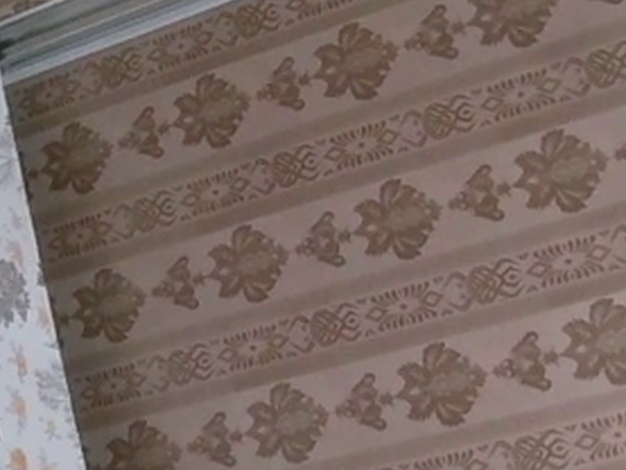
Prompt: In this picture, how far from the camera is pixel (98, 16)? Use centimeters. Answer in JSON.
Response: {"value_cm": 81.3}

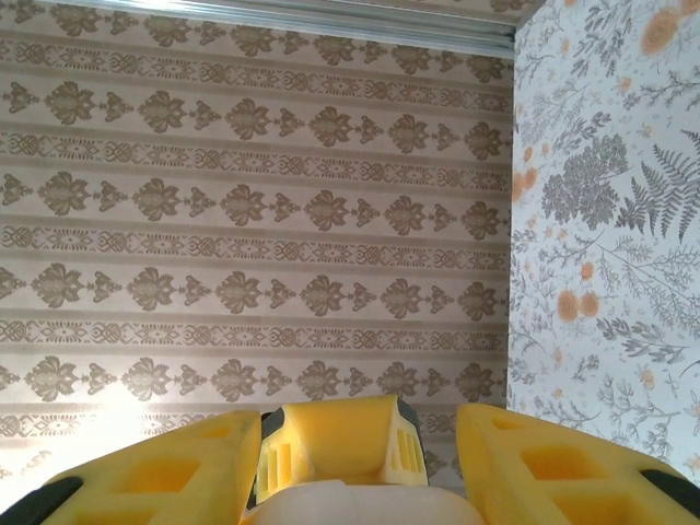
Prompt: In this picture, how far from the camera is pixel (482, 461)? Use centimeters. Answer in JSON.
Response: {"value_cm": 7.2}

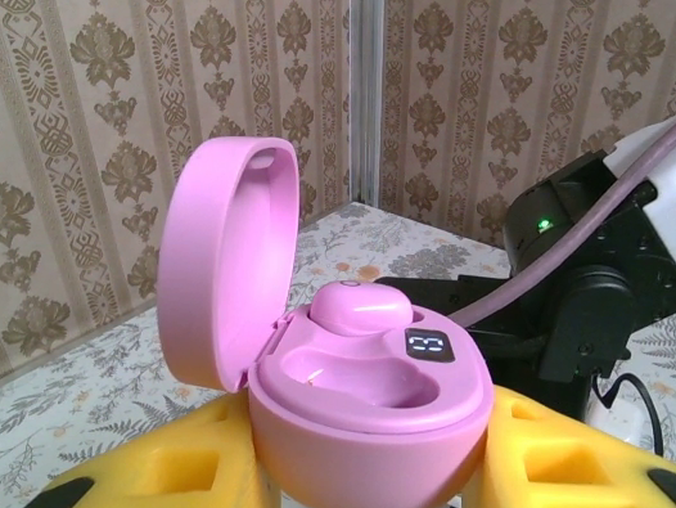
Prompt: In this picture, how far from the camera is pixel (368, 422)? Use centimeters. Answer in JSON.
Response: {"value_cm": 6.5}

